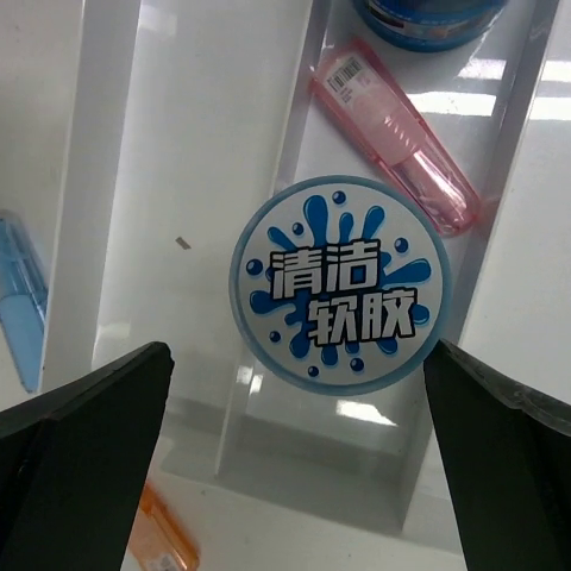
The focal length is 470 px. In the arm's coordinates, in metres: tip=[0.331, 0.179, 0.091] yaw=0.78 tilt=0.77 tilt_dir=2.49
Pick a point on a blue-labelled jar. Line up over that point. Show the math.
Blue-labelled jar: pixel (340, 297)
Spot straight below the gripper: (296, 349)
Offset right in the picture: about 0.015 m
Offset up in the picture: about 0.018 m
Picture right, in the arm's axes = (cos(yaw), sin(yaw)) = (cos(0.78), sin(0.78)) = (0.711, 0.703)
Picture up, in the arm's axes = (-sin(yaw), cos(yaw)) = (-0.703, 0.711)
Move = offset right * picture right + offset up * picture up = 0.015 * (0.711, 0.703) + 0.018 * (-0.703, 0.711) = (-0.002, 0.023) m
New position = tip + move = (0.331, 0.179) + (-0.002, 0.023) = (0.329, 0.202) m
Length of the move = sqrt((-0.002)^2 + 0.023^2) = 0.023 m
Lined up before the move (within 0.02 m)? 0.023 >= 0.02, so no
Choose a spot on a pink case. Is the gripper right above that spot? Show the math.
Pink case: pixel (396, 133)
Spot straight below the gripper: (296, 349)
Offset right in the picture: about 0.034 m
Offset up in the picture: about 0.075 m
Picture right, in the arm's axes = (cos(yaw), sin(yaw)) = (cos(0.78), sin(0.78)) = (0.711, 0.703)
Picture up, in the arm's axes = (-sin(yaw), cos(yaw)) = (-0.703, 0.711)
Move = offset right * picture right + offset up * picture up = 0.034 * (0.711, 0.703) + 0.075 * (-0.703, 0.711) = (-0.029, 0.077) m
New position = tip + move = (0.331, 0.179) + (-0.029, 0.077) = (0.302, 0.256) m
Length of the move = sqrt((-0.029)^2 + 0.077^2) = 0.082 m
Lined up (within 0.02 m)? 0.082 >= 0.02, so no
